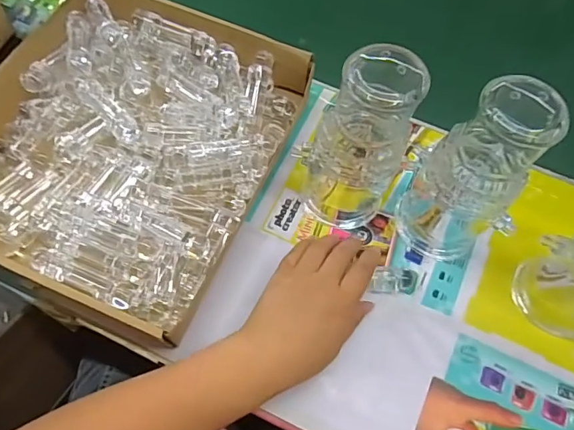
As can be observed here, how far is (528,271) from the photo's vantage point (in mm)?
421

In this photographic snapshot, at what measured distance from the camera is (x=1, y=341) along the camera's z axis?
1.589 ft

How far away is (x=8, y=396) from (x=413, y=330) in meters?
0.477

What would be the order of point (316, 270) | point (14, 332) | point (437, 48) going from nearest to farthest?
point (316, 270)
point (14, 332)
point (437, 48)

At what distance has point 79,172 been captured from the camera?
1.375 feet

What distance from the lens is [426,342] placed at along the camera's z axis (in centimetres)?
39.6

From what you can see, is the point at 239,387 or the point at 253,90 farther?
the point at 253,90

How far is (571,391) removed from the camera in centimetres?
38.6

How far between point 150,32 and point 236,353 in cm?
34.9

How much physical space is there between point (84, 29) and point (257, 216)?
0.902 ft

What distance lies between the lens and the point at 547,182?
0.473 metres

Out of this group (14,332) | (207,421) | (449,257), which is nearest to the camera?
(207,421)

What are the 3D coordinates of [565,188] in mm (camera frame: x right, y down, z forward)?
(281, -26, 477)

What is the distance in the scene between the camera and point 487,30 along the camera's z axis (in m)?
0.761

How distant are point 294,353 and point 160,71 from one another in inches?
12.22

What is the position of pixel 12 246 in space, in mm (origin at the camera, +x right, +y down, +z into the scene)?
(-245, 29, 401)

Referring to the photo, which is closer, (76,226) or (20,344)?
(76,226)

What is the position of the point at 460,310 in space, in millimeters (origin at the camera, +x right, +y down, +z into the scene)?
(154, 86, 412)

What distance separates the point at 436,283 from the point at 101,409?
299mm

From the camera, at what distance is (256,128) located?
0.460 metres

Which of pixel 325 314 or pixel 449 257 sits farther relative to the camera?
pixel 449 257

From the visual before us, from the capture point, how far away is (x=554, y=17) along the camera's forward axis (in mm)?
681

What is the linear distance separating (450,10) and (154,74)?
549mm
